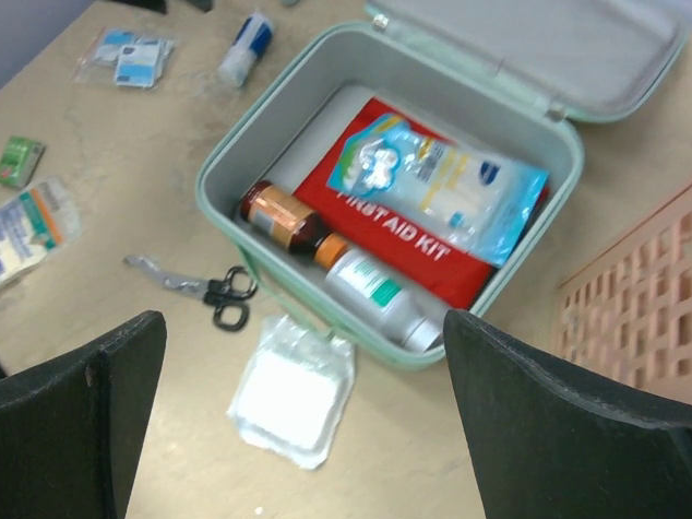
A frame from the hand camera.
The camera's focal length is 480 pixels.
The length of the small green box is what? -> 0.060 meters
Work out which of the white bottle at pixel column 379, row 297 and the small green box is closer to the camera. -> the white bottle
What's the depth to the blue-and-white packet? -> 0.411 meters
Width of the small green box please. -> 0.040 meters
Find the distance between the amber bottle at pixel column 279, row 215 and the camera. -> 0.413 meters
